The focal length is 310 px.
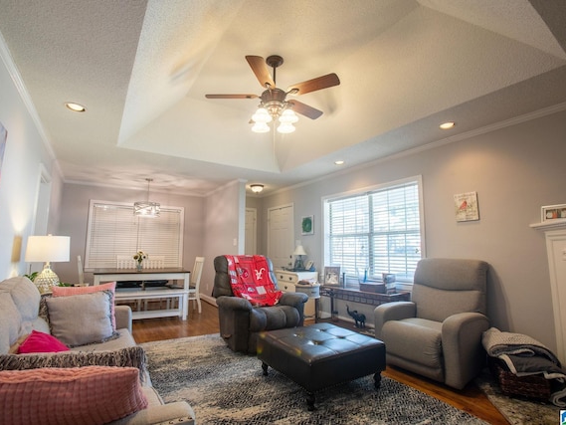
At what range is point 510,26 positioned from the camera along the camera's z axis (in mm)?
2198

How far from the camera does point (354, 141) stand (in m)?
3.87

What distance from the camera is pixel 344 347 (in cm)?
244

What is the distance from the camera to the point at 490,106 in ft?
9.60

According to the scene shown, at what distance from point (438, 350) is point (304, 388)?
123cm

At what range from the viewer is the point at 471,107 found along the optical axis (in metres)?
2.95

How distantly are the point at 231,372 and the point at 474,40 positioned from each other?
3.52 metres

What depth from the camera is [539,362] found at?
2364 millimetres

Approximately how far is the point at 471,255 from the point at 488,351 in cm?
112

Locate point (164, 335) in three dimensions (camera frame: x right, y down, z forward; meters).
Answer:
(-1.56, 1.62, 4.10)

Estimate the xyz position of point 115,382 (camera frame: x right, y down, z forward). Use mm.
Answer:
(-474, 483, 882)

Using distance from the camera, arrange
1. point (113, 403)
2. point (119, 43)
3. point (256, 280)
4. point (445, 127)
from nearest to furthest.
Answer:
1. point (113, 403)
2. point (119, 43)
3. point (445, 127)
4. point (256, 280)

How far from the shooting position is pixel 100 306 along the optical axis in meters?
2.43

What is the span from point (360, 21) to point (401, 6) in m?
0.33

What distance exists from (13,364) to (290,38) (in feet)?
9.77

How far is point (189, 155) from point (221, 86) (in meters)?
1.16

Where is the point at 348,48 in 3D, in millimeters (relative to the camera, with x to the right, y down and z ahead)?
(643, -1609, 3076)

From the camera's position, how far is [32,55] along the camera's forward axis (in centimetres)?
210

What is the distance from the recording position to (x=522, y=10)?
78.0 inches

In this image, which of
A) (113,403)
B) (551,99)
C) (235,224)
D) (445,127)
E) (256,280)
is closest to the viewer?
(113,403)

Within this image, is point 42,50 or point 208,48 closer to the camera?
point 42,50

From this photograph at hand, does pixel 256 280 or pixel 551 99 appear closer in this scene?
pixel 551 99

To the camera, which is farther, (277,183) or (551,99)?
(277,183)
